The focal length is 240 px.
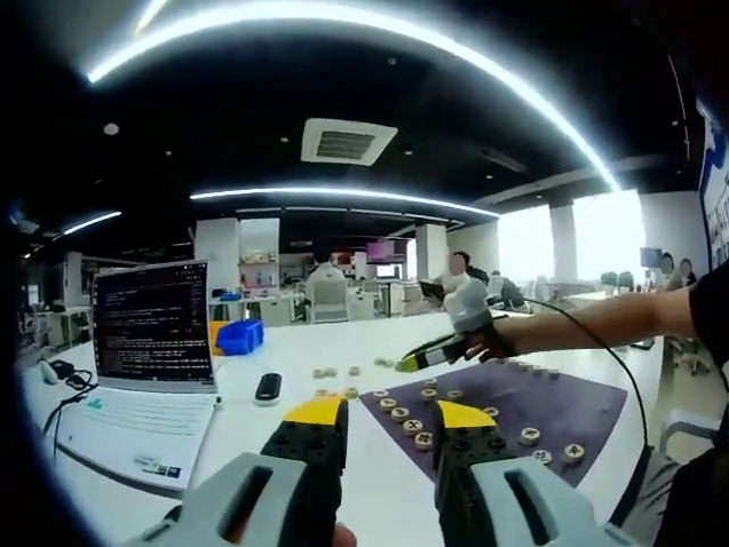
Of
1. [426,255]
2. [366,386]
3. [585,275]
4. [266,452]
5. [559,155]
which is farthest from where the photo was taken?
[426,255]

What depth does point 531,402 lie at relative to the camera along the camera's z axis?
28.9cm

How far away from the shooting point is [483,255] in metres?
5.67

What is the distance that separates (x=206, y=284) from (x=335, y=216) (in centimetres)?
555.5

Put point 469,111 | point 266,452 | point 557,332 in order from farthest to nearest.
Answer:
1. point 469,111
2. point 557,332
3. point 266,452

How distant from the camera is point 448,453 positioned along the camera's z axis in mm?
60

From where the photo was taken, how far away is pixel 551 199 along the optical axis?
3851 mm

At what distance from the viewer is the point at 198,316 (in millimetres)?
362

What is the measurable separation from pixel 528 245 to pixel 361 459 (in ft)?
18.59

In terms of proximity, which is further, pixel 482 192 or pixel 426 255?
pixel 426 255

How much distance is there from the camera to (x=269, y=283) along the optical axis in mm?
3764

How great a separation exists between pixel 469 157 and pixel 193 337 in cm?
372.9

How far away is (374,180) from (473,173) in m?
1.69

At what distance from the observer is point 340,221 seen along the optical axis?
5.80 m

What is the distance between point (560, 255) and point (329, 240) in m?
5.17

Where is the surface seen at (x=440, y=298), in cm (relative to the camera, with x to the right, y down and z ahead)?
(82.1, 26.3, 253.3)

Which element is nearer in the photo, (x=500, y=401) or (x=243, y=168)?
(x=500, y=401)

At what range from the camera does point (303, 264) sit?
5.47 meters

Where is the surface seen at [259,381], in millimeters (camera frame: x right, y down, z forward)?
(-234, 228, 452)

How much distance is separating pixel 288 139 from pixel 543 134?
315.1 centimetres

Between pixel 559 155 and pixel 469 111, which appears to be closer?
pixel 469 111

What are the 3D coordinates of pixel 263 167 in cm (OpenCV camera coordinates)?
(-144.9, -152.6, 301.2)

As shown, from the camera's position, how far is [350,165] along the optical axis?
10.954 ft
